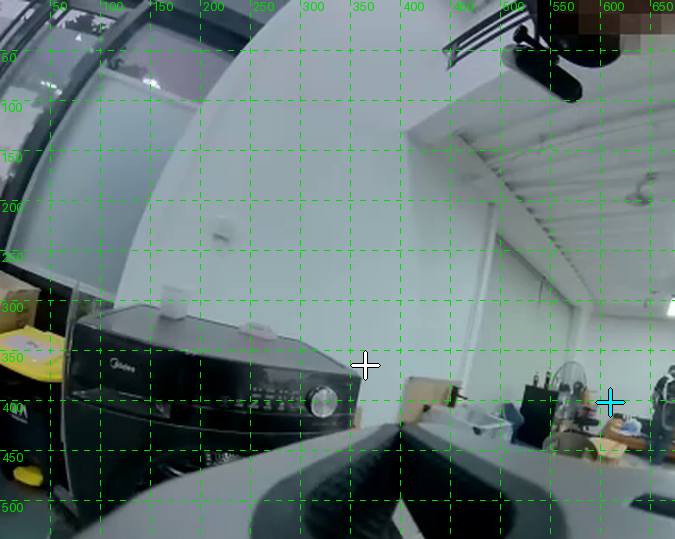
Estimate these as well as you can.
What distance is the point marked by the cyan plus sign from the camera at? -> Approx. 2.72 meters
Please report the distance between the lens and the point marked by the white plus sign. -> Approx. 1.47 meters
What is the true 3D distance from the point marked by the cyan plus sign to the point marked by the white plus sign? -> Approx. 5.21 meters
